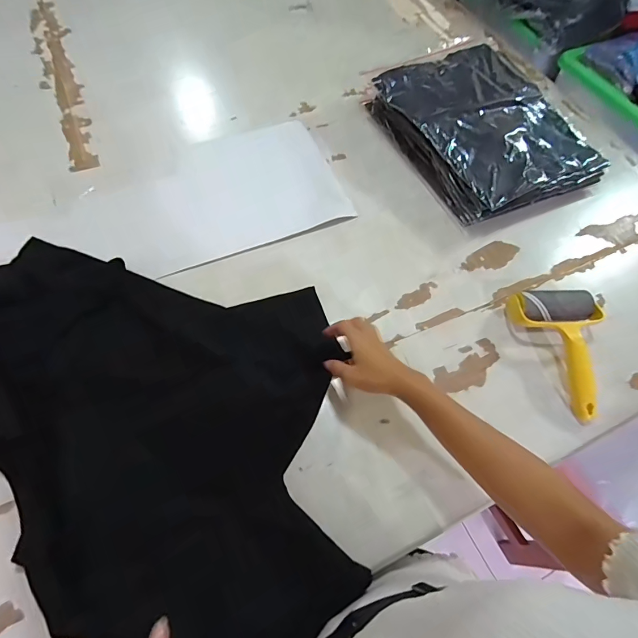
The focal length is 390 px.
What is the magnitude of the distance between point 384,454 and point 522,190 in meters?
0.47

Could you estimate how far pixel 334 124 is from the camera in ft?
2.44

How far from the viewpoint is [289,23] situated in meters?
0.95

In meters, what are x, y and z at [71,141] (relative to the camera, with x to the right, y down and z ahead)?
(-0.446, -0.319, 0.698)

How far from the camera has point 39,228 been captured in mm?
595

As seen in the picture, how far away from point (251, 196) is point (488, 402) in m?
0.48

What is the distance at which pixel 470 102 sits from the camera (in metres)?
0.69

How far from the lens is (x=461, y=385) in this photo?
0.51 m

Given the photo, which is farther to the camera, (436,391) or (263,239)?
(263,239)

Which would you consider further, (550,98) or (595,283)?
(550,98)

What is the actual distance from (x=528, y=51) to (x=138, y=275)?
203.1 cm

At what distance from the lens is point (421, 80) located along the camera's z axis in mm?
727

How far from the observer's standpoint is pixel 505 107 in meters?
0.69

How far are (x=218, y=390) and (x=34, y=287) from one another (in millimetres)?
287

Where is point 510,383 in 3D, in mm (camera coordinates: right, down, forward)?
(252, 85, 510)

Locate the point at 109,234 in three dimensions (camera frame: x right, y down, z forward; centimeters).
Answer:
(-32.4, -13.0, 59.7)

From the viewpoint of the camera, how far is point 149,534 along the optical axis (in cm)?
39.1

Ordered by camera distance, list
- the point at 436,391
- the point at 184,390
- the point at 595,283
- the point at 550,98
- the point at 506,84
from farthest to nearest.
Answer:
the point at 550,98 → the point at 506,84 → the point at 595,283 → the point at 184,390 → the point at 436,391

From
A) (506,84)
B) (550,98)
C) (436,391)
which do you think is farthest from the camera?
(550,98)

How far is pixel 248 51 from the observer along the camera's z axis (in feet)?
2.93

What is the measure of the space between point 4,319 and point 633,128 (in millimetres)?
1944

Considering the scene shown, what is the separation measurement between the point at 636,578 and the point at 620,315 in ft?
1.54
